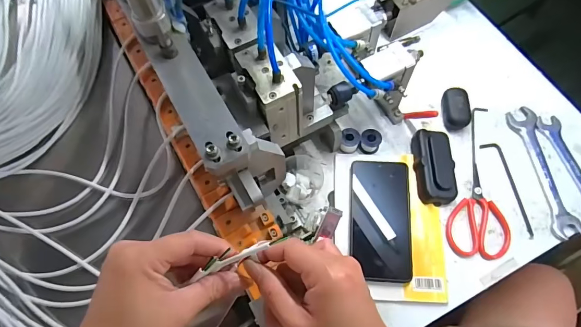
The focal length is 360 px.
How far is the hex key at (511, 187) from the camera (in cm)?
49.9
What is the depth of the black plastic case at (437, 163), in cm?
50.0
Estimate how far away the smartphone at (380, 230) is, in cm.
48.1
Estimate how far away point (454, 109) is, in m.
0.518
